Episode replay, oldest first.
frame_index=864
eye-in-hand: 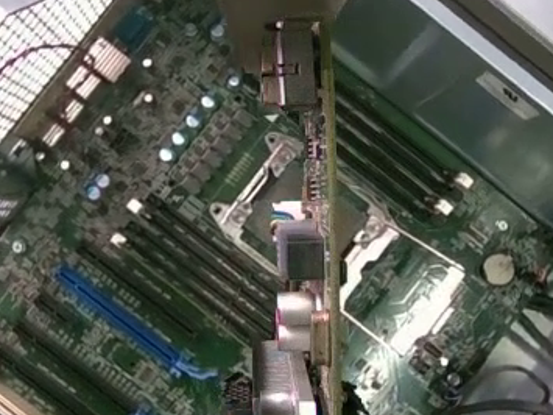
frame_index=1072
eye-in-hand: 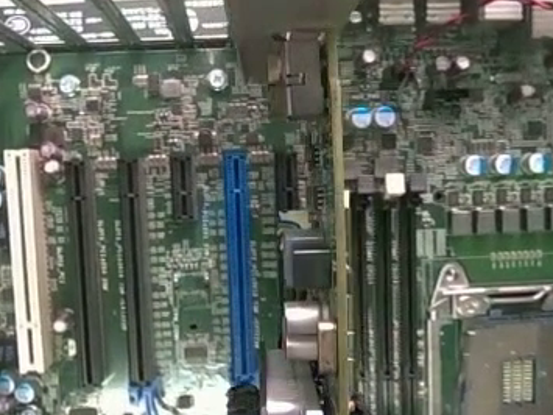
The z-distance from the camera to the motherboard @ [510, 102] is 253 millimetres.
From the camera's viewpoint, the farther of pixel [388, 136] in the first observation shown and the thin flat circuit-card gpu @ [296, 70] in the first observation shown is pixel [388, 136] in the first observation shown.
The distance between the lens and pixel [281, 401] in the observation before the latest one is 121 millimetres.
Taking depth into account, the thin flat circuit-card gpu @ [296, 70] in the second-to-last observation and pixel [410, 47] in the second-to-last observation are 183 millimetres apart.
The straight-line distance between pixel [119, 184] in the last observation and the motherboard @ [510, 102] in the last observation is 161 millimetres.
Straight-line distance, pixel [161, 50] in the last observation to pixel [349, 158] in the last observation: 86 millimetres.
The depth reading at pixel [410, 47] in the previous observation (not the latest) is 289 millimetres.
